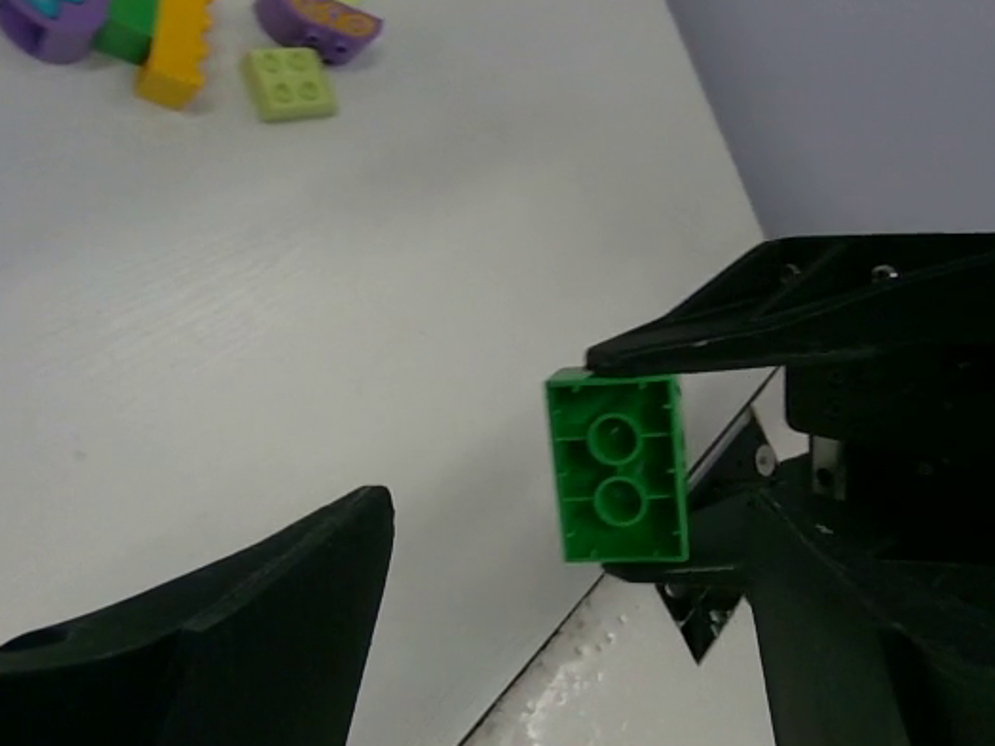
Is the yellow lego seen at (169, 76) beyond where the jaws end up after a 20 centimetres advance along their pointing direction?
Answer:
Yes
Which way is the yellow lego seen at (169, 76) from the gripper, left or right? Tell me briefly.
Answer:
Confirmed: left.
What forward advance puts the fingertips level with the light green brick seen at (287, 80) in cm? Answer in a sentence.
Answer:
It's 31.2 centimetres.
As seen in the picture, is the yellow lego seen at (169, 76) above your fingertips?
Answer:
Yes.
